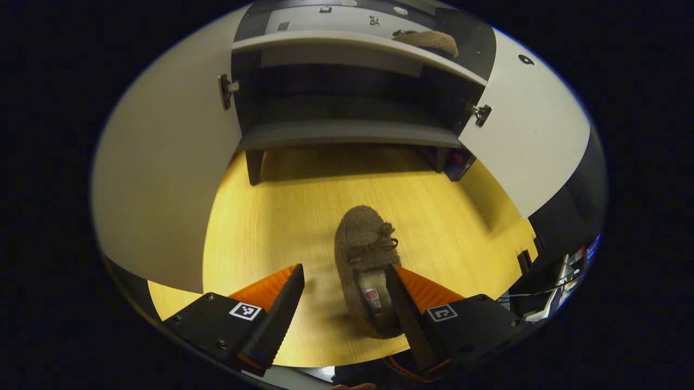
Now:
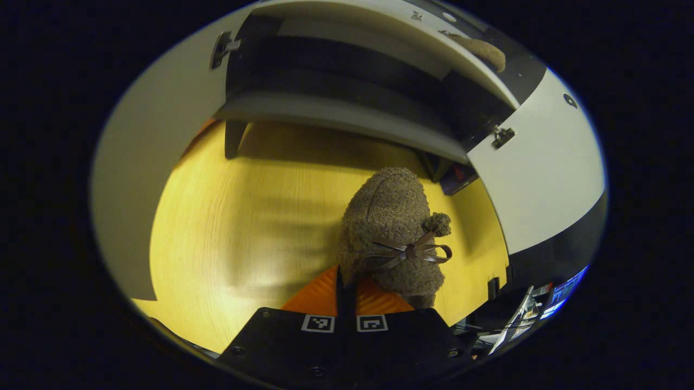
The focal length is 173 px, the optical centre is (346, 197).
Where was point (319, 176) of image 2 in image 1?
[333, 187]
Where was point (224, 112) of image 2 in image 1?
[242, 146]
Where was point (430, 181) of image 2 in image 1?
[434, 172]
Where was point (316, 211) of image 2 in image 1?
[337, 215]
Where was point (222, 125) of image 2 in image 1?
[243, 156]
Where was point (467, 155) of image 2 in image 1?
[459, 139]
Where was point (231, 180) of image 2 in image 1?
[259, 201]
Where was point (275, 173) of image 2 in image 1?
[296, 190]
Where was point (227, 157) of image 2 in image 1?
[252, 183]
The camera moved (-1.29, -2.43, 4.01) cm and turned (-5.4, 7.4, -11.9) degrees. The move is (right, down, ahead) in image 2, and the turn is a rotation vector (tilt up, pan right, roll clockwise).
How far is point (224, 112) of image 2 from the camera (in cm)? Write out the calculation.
Same point in image 1: (242, 146)
Lens distortion: too large to triangulate
Depth by eye ≈ 14.8 cm
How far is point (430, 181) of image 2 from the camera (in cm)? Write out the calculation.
Same point in image 1: (434, 172)
Lens distortion: too large to triangulate
Depth by eye ≈ 39.9 cm
